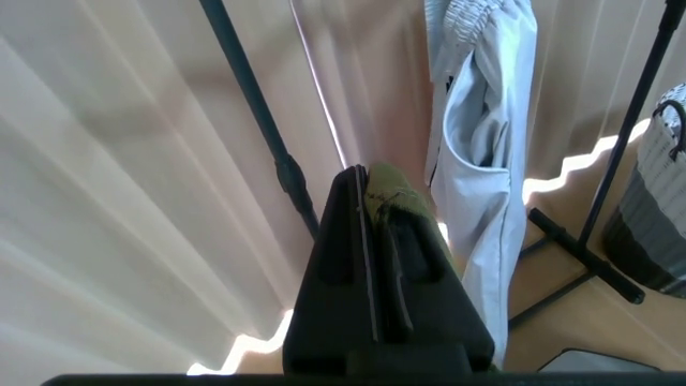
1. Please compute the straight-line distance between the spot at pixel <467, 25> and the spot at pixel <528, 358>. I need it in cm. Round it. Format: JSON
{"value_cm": 96}
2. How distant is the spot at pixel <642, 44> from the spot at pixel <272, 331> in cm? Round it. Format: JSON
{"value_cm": 137}
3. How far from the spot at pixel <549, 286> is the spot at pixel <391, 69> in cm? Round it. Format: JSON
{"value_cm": 89}
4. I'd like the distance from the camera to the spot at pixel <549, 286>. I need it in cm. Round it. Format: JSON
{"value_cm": 112}
